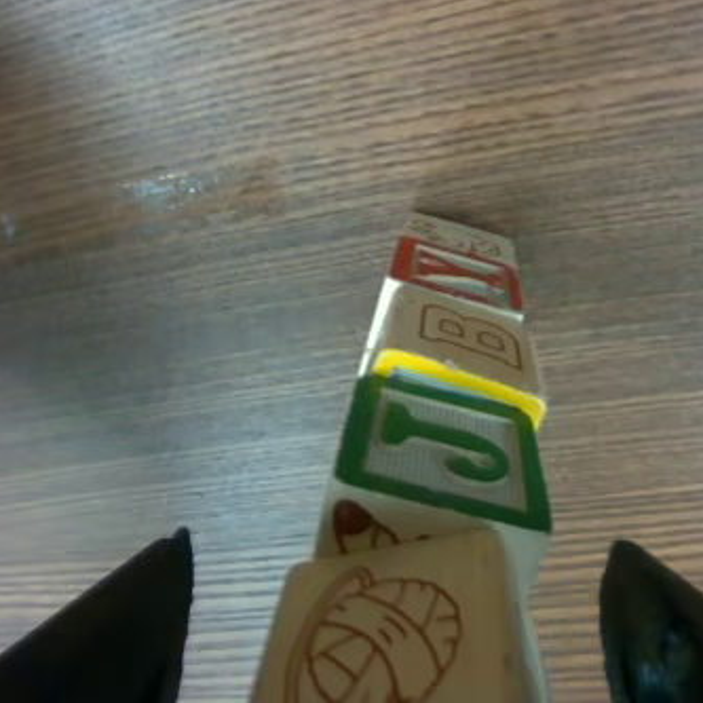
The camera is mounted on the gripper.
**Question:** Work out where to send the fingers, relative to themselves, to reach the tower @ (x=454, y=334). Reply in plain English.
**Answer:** 0.010 m to the right, 0.018 m up and 0.039 m forward, relative to the hand.

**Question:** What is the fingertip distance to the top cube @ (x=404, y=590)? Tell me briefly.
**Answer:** Approximately 0.027 m.

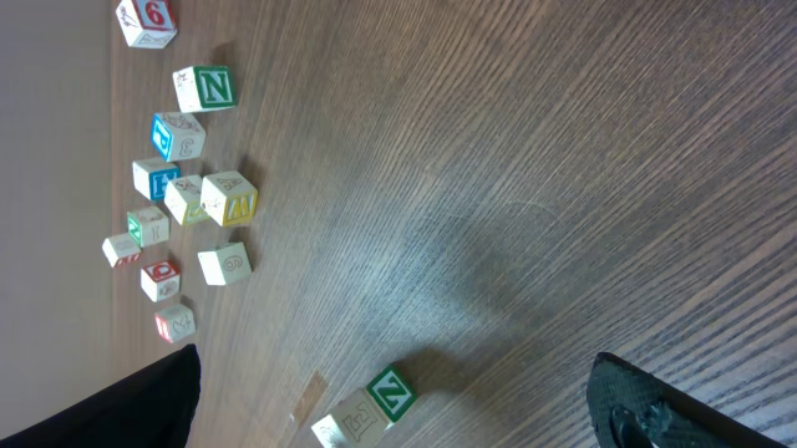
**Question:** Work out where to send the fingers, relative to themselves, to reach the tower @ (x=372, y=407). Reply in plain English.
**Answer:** 0.015 m to the left, 0.144 m down and 0.114 m forward, relative to the hand.

